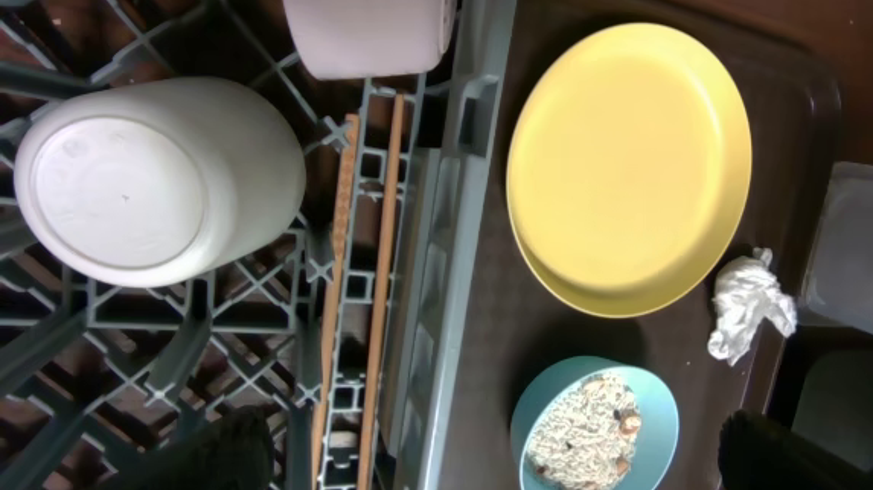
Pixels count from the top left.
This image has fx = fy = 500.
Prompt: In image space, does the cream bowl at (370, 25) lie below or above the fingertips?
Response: above

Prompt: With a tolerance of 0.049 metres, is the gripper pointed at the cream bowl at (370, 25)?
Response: no

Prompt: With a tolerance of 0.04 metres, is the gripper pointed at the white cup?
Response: no

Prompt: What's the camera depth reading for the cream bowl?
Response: 0.168 metres

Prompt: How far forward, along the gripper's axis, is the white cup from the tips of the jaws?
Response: 0.064 metres

